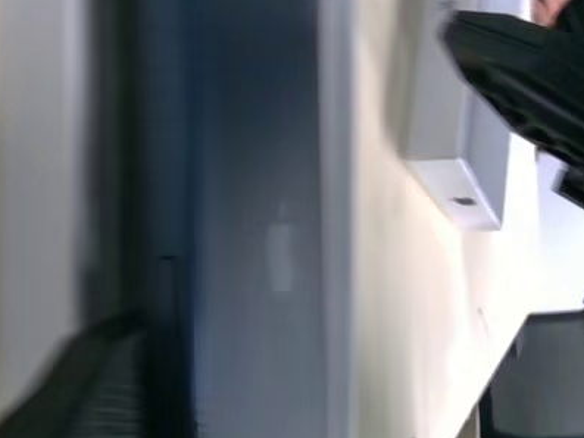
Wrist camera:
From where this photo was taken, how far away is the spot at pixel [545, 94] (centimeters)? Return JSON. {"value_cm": 16}
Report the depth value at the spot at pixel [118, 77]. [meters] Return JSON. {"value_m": 0.10}
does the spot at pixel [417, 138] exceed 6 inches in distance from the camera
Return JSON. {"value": true}
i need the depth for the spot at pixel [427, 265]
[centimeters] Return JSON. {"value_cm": 30}
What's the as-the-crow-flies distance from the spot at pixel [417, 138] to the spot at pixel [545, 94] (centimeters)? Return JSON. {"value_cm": 10}
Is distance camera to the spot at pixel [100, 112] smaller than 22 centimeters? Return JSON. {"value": true}
